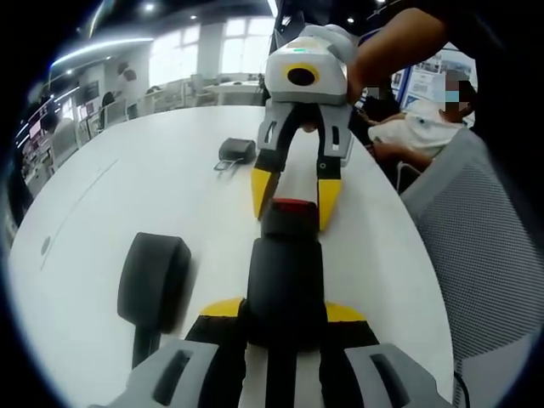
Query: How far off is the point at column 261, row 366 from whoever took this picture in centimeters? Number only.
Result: 9.2
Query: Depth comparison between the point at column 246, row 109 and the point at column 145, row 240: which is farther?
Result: point at column 246, row 109
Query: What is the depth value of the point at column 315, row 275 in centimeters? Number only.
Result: 10.8
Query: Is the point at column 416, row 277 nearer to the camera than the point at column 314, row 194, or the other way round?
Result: point at column 416, row 277
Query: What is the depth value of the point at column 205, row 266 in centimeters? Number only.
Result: 14.3
